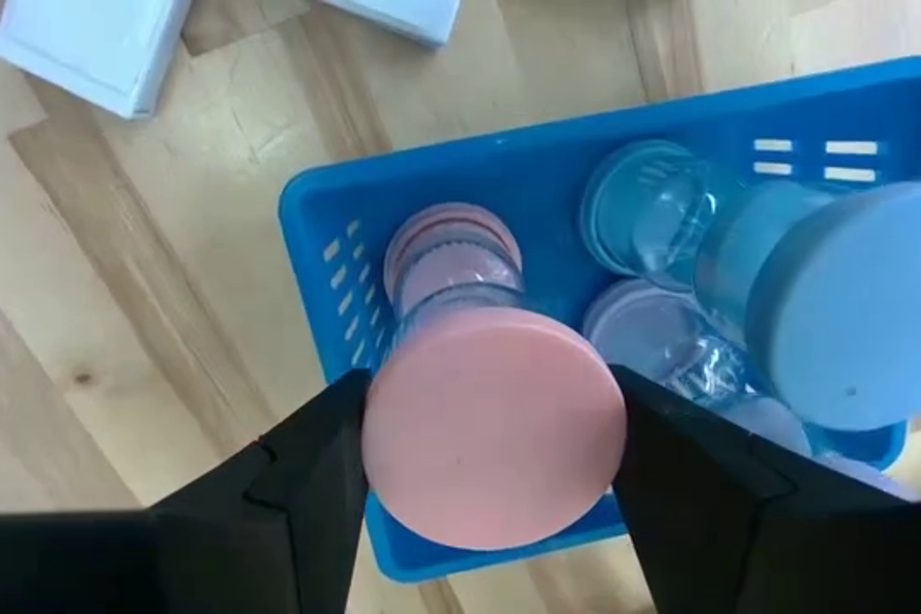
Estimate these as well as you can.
To line up with the blue bin at (x=330, y=224), the gripper must shift left.
The side-to-side move that centers the gripper on the blue-capped hourglass at (x=857, y=307) is 5.8 cm right.
The forward distance from the fingertips along the gripper's axis to the blue bin at (x=330, y=224) is 3.8 cm.
In my own camera frame, to point at the blue-capped hourglass at (x=857, y=307) I have to go up.
In the gripper's camera frame, the direction toward the blue bin at (x=330, y=224) is up.
